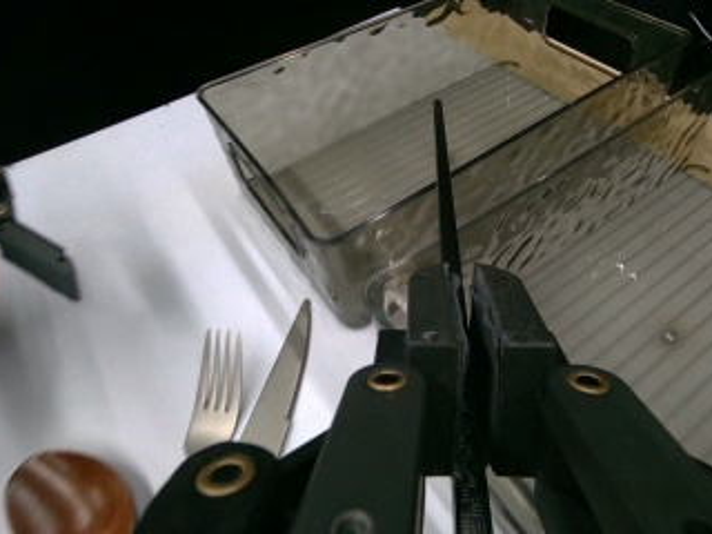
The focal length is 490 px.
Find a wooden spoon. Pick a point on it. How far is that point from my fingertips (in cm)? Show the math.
Where the fingertips would meet: pixel (449, 295), depth ≈ 11.2 cm
Wooden spoon: pixel (65, 492), depth ≈ 20.4 cm
Ahead = object depth − fingertip depth = 20.4 − 11.2 = 9.2 cm
Right of the fingertips ≈ -15.6 cm
Down from the fingertips ≈ 9.0 cm
Straight-line distance = √(ahead² + right² + down²) = √(9.2² + (-15.6)² + 9.0²) = 20.2 cm
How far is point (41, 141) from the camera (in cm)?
46.9
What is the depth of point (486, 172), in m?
0.24
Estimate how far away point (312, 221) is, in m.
0.32
